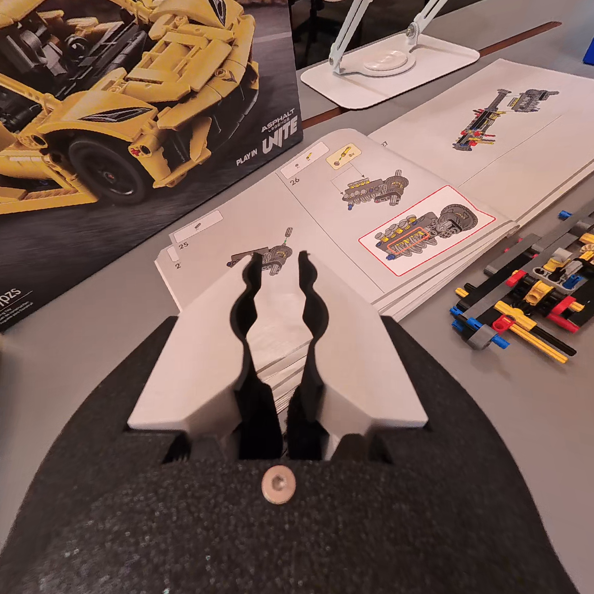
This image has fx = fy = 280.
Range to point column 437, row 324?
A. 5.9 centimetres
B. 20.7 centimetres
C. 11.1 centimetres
B. 20.7 centimetres
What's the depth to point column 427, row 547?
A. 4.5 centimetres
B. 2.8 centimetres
A. 4.5 centimetres
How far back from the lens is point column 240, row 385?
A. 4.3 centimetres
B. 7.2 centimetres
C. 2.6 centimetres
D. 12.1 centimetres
B. 7.2 centimetres
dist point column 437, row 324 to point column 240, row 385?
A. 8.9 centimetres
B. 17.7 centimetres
B. 17.7 centimetres
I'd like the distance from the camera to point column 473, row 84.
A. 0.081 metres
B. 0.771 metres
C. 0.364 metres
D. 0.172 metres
C. 0.364 metres
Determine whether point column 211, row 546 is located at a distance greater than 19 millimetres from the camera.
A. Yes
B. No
A. Yes
